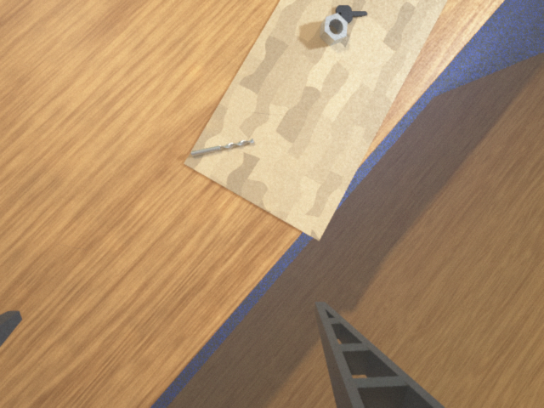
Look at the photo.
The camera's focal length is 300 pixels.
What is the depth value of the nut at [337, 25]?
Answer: 42.0 centimetres
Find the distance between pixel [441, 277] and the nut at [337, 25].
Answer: 53.8 centimetres
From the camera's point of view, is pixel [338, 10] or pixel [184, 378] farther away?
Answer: pixel [184, 378]
